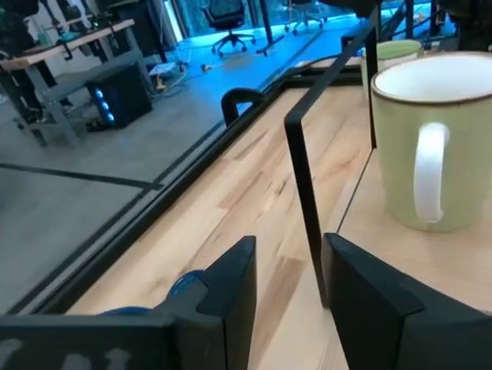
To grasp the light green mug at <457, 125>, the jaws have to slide right.
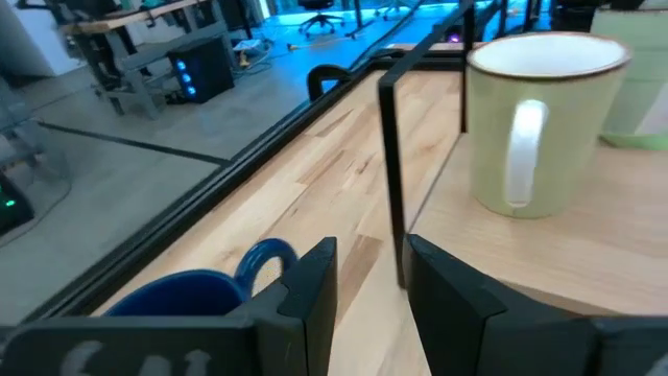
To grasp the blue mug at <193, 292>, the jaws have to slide left.
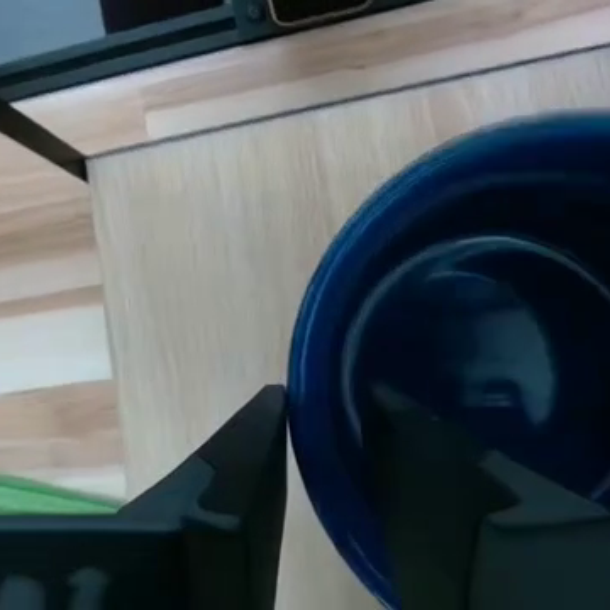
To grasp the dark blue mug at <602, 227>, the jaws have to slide right.
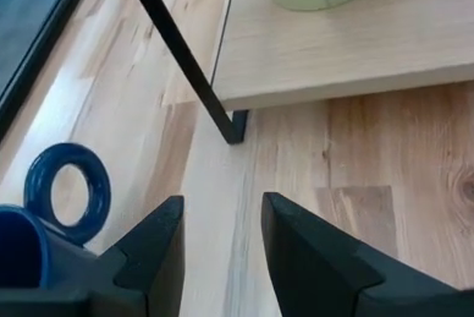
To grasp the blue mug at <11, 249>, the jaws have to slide left.
